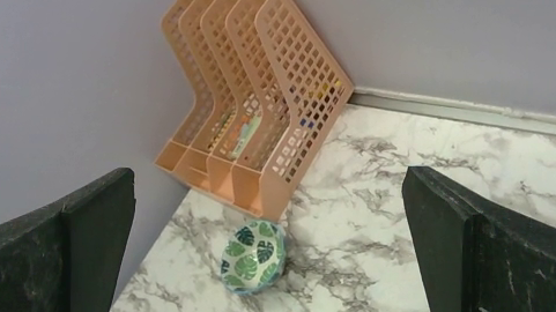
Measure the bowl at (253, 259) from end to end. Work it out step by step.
Physical size: about 11.5 cm
Opposite edges: (253, 221), (253, 292)
Size in the image = 292 - 221 = 71 px
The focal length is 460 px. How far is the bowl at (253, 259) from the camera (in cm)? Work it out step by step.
Distance = focal length * physical size / size in the image = 460 * 11.5 / 71 = 74.5 cm
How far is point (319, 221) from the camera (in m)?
0.760
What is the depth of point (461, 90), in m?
0.729
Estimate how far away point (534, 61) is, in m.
0.588
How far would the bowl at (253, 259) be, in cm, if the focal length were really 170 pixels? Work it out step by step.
Distance = focal length * physical size / size in the image = 170 * 11.5 / 71 = 27.5 cm
